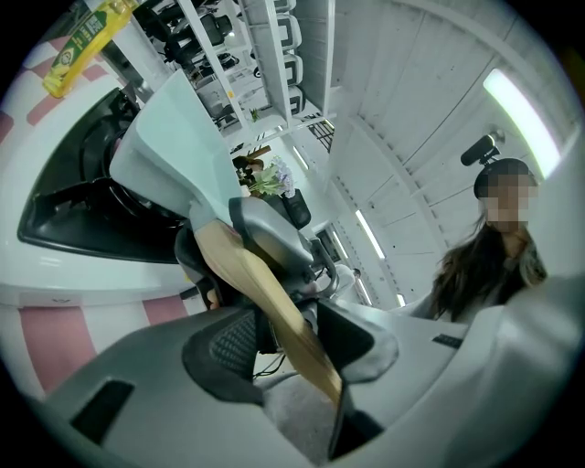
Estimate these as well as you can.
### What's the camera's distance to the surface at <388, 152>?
5.4 feet, roughly.

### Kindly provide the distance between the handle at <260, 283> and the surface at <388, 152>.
About 8.2 feet.

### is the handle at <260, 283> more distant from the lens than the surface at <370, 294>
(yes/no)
No

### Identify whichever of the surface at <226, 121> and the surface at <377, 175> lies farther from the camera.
The surface at <377, 175> is further away.

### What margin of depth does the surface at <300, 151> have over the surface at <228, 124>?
by 9.4 feet

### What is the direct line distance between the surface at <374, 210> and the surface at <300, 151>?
Straight line: 10.0 feet.

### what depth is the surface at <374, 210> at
It's roughly 9.2 feet from the lens.

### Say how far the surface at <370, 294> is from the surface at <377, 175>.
roughly 12.9 feet

